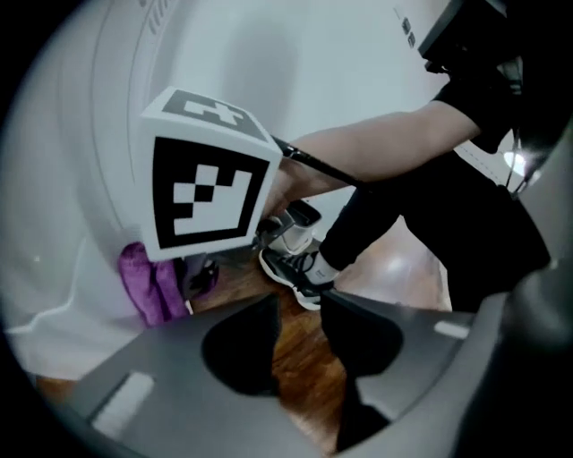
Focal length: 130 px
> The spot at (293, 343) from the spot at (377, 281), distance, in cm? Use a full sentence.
As the crow flies, the spot at (293, 343) to the spot at (377, 281) is 42.7 cm.
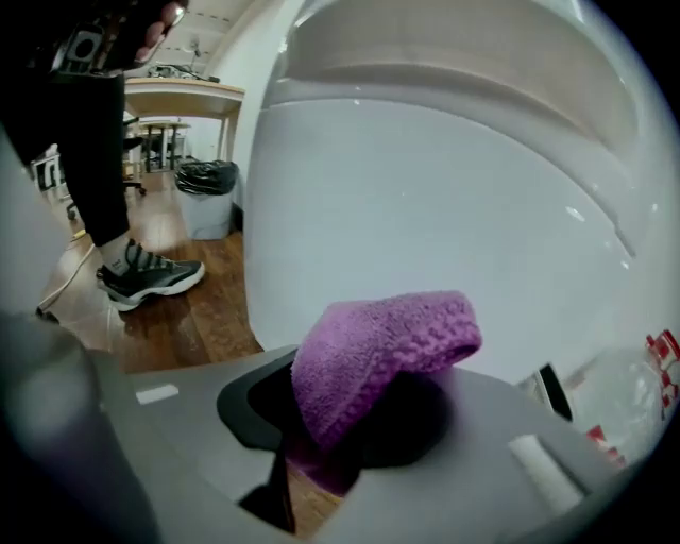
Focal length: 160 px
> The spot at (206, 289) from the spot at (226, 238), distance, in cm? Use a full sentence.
As the crow flies, the spot at (206, 289) to the spot at (226, 238) is 28.5 cm.
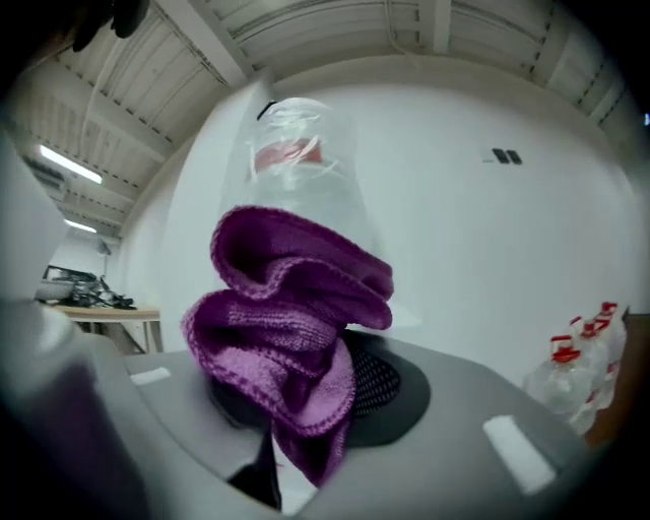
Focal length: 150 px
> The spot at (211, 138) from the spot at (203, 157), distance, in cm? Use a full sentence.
As the crow flies, the spot at (211, 138) to the spot at (203, 157) is 18.0 cm.
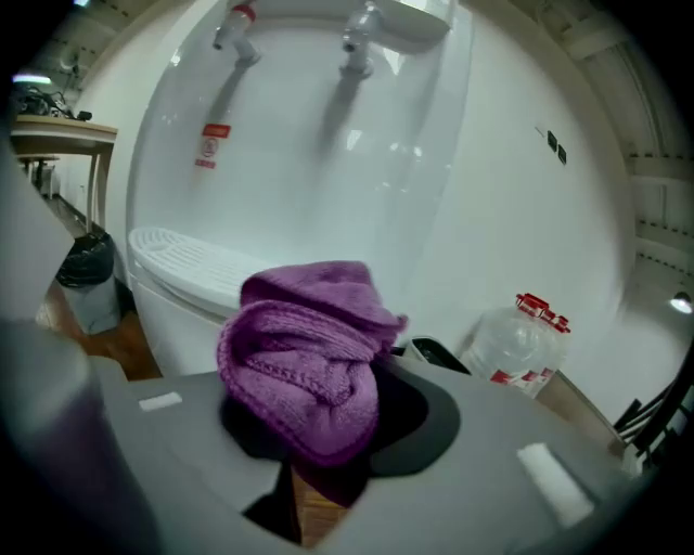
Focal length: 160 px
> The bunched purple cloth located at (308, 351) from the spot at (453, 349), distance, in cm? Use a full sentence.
As the crow flies, the bunched purple cloth located at (308, 351) to the spot at (453, 349) is 82.3 cm.
